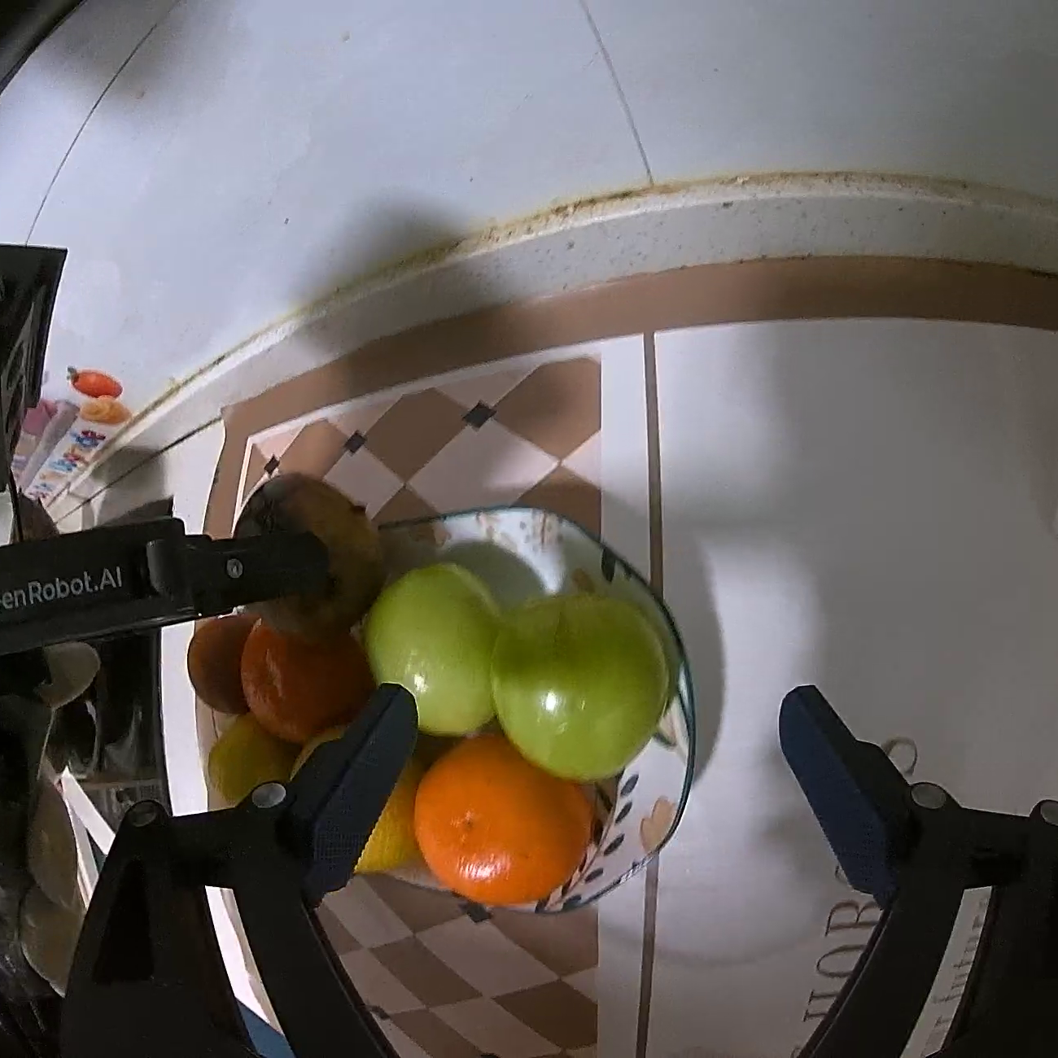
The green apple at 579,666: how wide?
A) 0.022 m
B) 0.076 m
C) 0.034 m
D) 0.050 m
D) 0.050 m
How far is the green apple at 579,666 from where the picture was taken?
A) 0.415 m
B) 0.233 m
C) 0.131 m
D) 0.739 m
C) 0.131 m
